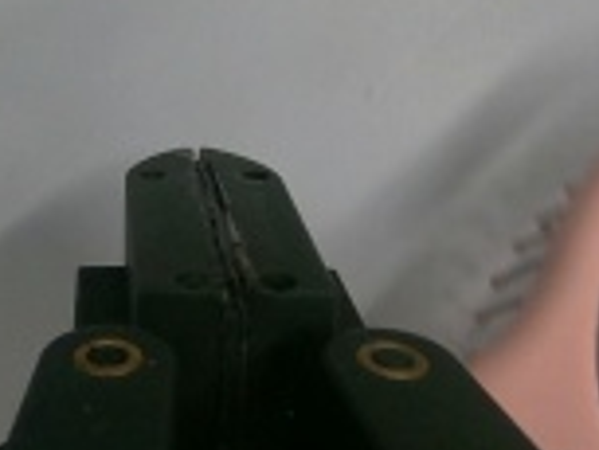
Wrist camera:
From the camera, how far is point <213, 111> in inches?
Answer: approx. 5.1 inches
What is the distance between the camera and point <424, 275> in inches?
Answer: approx. 5.1 inches
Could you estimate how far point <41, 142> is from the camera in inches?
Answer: approx. 4.8 inches
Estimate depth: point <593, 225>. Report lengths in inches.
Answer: approx. 4.3 inches
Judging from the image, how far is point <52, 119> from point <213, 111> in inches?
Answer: approx. 1.0 inches
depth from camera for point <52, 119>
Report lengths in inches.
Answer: approx. 4.9 inches
